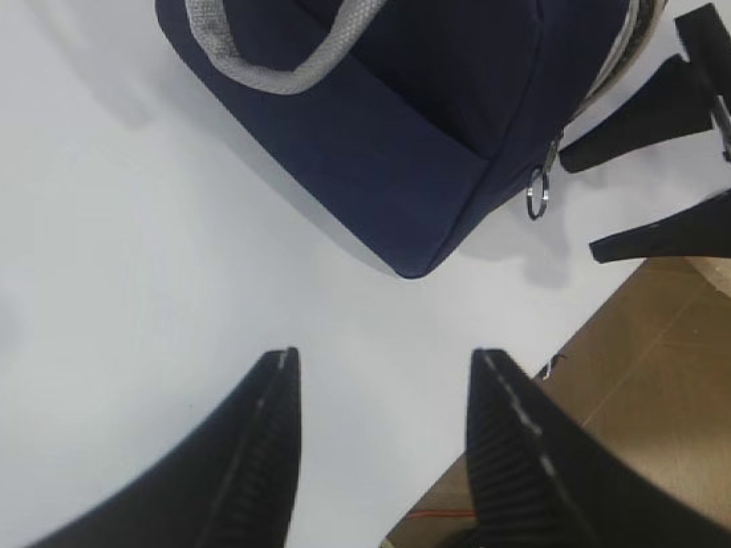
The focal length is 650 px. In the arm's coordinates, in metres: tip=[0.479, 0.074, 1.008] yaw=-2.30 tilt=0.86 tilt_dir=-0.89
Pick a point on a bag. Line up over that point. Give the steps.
Bag: pixel (410, 67)
Where the gripper would land: (296, 504)
Gap right in the picture ≈ 0.024 m
Gap up in the picture ≈ 0.147 m
Picture right, in the arm's axes = (cos(yaw), sin(yaw)) = (cos(-2.30), sin(-2.30)) = (-0.666, -0.746)
Picture up, in the arm's axes = (-sin(yaw), cos(yaw)) = (0.746, -0.666)
Move = gap right * picture right + gap up * picture up = 0.024 * (-0.666, -0.746) + 0.147 * (0.746, -0.666) = (0.094, -0.116) m
New position = tip + move = (0.479, 0.074) + (0.094, -0.116) = (0.573, -0.042) m
Length of the move = sqrt(0.094^2 + (-0.116)^2) = 0.149 m
Lined up to begin with (within 0.02 m)? 0.149 >= 0.02, so no
